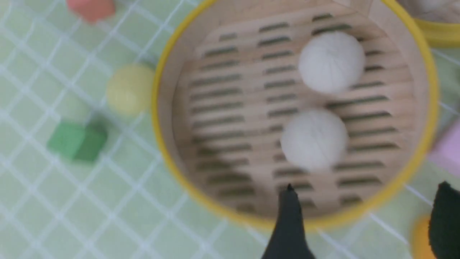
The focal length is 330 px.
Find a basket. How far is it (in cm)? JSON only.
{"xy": [165, 86], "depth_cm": 29.7}
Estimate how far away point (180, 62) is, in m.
0.31
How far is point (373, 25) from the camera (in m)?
0.29
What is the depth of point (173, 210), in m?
0.34
